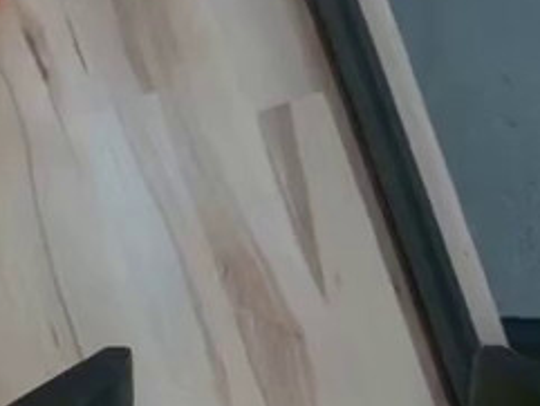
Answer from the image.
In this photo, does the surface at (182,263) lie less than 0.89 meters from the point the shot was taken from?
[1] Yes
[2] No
1
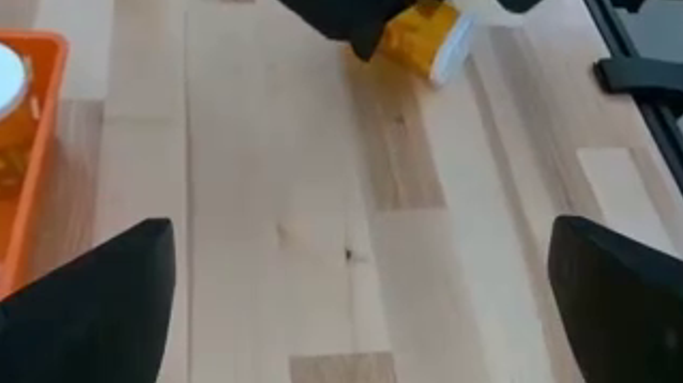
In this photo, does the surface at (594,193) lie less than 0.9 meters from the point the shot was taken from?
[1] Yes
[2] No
1
